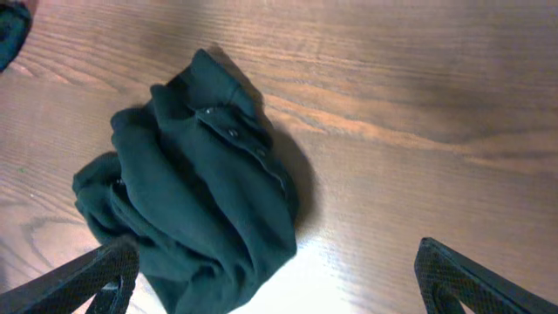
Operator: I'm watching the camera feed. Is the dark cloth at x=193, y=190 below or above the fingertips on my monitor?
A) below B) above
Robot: B
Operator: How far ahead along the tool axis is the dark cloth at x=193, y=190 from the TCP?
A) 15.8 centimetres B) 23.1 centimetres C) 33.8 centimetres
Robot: A
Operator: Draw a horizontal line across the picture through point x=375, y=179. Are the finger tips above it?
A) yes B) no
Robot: B
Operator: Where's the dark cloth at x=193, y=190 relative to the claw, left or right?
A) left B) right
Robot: A
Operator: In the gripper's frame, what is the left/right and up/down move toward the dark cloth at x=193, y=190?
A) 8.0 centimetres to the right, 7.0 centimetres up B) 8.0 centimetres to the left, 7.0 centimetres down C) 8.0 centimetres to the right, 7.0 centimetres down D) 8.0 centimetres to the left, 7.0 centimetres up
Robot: B
